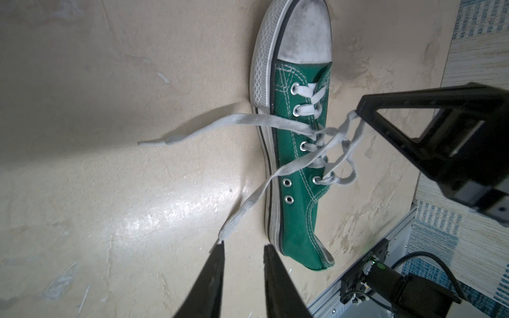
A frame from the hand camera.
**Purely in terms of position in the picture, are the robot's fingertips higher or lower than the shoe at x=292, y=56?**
lower

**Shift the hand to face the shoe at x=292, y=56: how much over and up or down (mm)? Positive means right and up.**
40, 88

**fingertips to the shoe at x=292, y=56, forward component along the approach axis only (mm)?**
95

